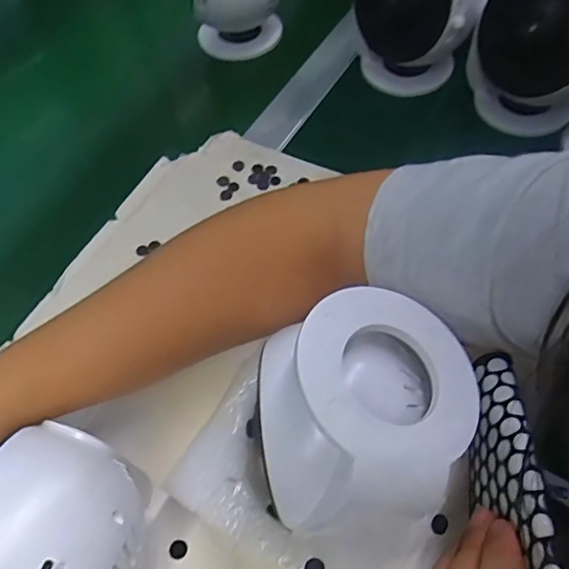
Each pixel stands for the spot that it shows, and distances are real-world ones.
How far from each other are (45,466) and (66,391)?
41 mm

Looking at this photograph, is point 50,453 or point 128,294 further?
point 128,294

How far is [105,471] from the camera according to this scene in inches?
10.06

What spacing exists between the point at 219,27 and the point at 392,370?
42.7 centimetres

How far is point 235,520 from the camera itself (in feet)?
0.919

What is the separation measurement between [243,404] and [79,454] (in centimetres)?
9.4

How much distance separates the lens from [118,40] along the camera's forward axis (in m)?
1.124

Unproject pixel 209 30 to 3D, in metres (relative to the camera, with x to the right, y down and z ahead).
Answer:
(-0.074, -0.252, 0.554)

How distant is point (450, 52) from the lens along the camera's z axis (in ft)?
1.540

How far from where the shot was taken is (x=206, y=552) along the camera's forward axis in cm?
30.4

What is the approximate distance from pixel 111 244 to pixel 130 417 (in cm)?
14.3

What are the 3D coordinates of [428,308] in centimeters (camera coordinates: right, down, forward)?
(7.0, 1.2, 25.9)

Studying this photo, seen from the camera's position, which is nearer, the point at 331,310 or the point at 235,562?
the point at 331,310

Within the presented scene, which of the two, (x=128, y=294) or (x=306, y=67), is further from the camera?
(x=306, y=67)

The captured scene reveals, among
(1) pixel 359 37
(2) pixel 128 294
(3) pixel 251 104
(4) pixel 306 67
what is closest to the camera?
(2) pixel 128 294

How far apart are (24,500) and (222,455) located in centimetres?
10.1

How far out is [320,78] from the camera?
1.874ft

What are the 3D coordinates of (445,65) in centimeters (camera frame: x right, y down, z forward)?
(14.5, -19.7, 49.1)

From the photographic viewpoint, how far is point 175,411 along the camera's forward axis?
36.1cm

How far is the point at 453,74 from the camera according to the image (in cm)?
50.4

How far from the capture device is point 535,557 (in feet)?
0.632

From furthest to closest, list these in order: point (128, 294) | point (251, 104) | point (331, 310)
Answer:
point (251, 104), point (128, 294), point (331, 310)

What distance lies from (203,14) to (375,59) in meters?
0.169
